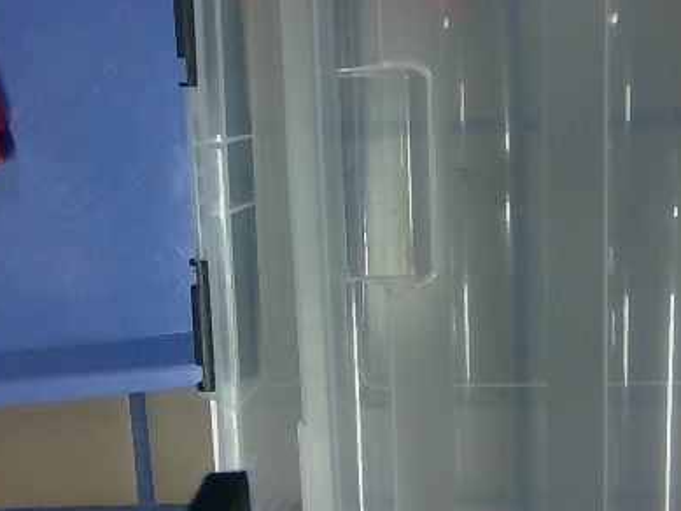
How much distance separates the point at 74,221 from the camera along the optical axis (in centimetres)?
49.1

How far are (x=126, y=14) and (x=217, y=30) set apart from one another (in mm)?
188

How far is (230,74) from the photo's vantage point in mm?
307

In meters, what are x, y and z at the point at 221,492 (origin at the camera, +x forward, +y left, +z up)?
(0.142, 0.020, -0.039)

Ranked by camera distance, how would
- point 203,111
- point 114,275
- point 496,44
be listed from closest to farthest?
1. point 203,111
2. point 496,44
3. point 114,275

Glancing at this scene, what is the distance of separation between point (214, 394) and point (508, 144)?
0.725ft

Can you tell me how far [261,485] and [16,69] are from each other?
0.281 m

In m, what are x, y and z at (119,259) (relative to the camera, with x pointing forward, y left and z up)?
(0.493, 0.128, -0.002)

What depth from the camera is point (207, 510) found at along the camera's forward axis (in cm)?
13.6

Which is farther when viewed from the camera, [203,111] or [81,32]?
[81,32]

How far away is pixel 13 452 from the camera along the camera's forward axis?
0.529 metres

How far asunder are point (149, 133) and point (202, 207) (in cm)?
17.8

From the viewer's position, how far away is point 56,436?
0.523 metres

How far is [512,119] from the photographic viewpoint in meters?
0.448

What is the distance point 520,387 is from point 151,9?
0.304 metres

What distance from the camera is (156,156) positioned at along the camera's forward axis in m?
0.477

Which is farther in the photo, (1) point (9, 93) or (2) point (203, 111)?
(1) point (9, 93)

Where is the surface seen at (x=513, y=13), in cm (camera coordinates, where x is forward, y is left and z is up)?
(43.4, -9.5, 13.4)

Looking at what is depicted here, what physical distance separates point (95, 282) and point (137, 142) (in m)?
0.087

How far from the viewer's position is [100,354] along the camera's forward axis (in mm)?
496

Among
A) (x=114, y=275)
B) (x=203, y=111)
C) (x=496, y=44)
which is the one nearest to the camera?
(x=203, y=111)

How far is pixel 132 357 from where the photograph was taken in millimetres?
488

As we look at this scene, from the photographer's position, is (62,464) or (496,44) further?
(62,464)
